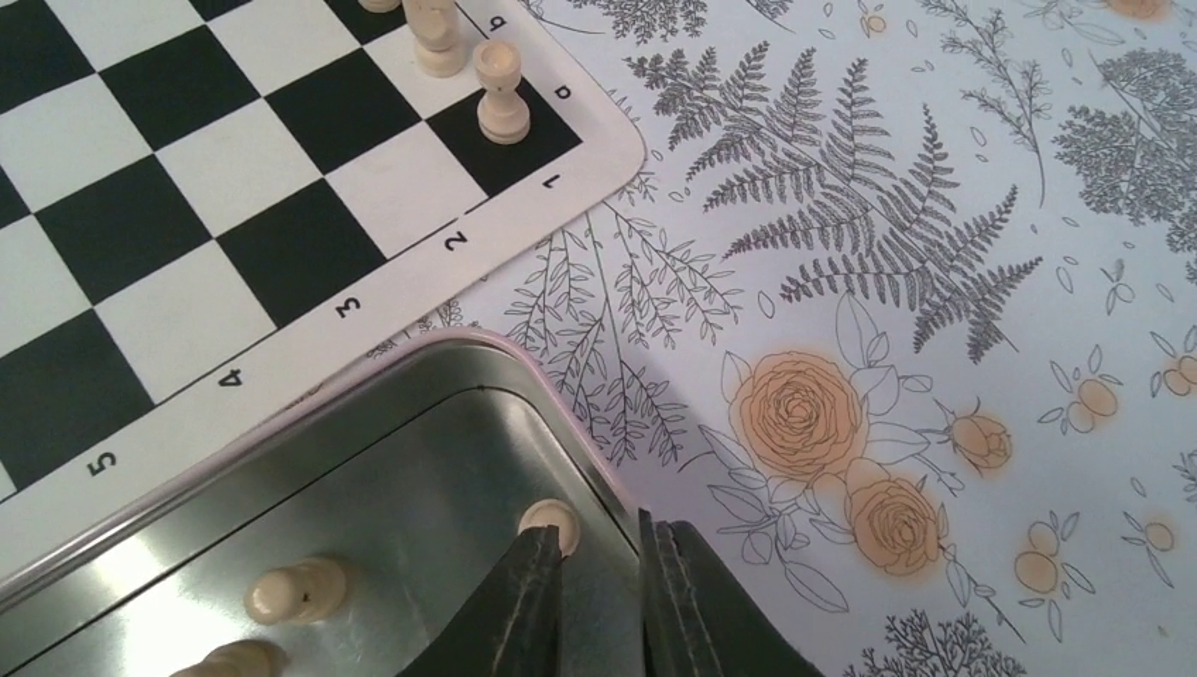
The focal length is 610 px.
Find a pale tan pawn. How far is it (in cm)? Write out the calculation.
Pixel: (504, 116)
Edge pixels: (497, 40), (507, 144)
Apparent size = √((507 - 497)² + (144 - 40)²) = 104 px
Actual size ≈ 3.2 cm
Depth = focal length × actual size / apparent size = 610 × 3.2 / 104 = 18.8 cm
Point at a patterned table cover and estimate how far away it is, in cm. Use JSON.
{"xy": [858, 327], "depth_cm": 19.2}
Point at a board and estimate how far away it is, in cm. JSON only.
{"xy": [263, 193], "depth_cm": 18.7}
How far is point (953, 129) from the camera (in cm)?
21.9
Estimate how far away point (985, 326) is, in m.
0.20
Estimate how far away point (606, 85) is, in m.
0.21
